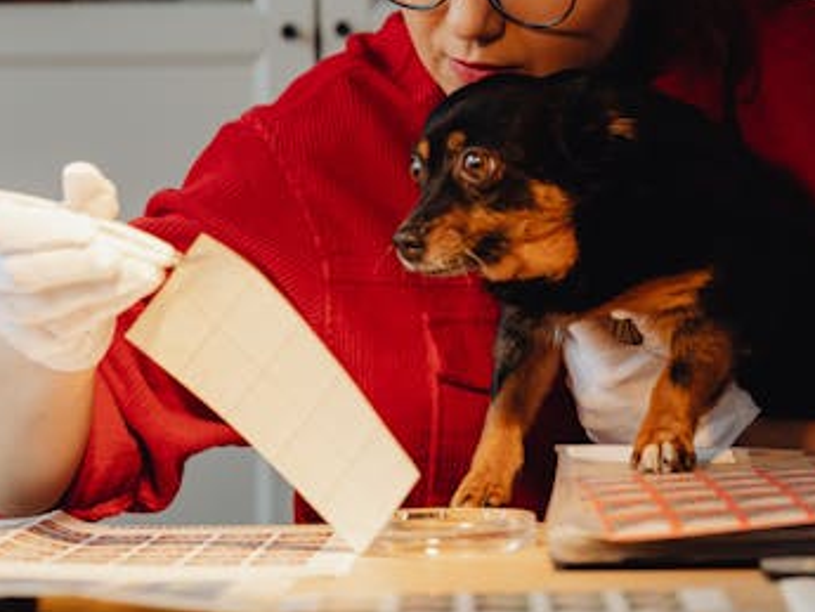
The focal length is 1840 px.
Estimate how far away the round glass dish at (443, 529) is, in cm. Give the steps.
Edges: (379, 532), (538, 531)
Actual size ≈ 7.8 cm
Size in pixels = √((538 - 379)² + (532 - 531)²) = 159 px
Distance = focal length · actual size / size in pixels = 1840 · 7.8 / 159 = 90.3 cm
